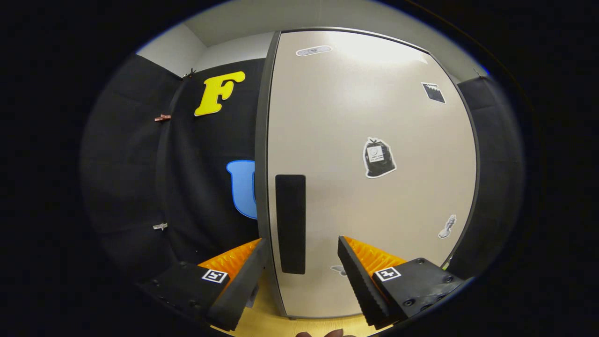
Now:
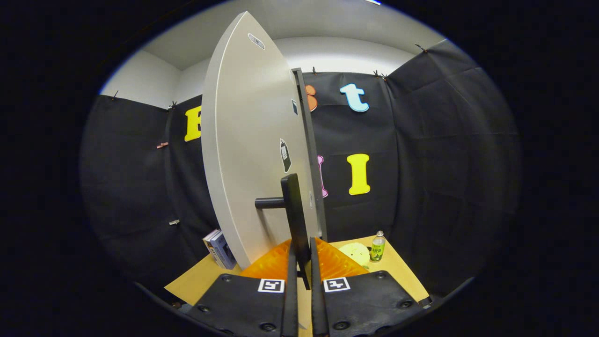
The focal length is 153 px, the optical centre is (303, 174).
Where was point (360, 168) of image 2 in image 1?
hidden
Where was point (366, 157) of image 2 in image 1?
hidden
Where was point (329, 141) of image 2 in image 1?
hidden
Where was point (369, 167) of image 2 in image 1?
hidden
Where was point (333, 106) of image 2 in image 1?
hidden
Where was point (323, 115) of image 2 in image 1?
hidden
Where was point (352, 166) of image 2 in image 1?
hidden
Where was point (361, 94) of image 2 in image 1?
hidden
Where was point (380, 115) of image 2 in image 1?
hidden
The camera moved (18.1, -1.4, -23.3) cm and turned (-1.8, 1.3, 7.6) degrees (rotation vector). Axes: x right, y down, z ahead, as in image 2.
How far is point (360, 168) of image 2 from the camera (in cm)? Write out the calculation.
Same point in image 1: hidden, so can't triangulate
Depth ≈ 109.9 cm
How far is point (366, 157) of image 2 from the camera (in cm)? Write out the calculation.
Same point in image 1: hidden, so can't triangulate
Depth ≈ 109.0 cm
